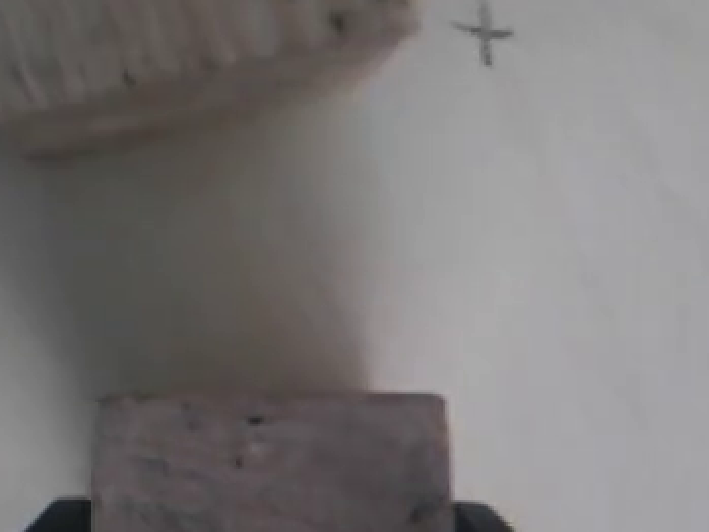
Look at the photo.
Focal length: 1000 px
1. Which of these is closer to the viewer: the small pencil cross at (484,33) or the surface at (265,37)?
the surface at (265,37)
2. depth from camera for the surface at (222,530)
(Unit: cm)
9.9 centimeters
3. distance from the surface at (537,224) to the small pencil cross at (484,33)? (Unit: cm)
3.1 centimeters
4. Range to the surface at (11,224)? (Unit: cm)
14.7 centimeters
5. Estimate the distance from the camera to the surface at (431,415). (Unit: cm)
10.5 centimeters
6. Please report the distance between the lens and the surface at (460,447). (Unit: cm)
16.1 centimeters
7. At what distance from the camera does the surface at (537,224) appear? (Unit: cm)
16.2 centimeters
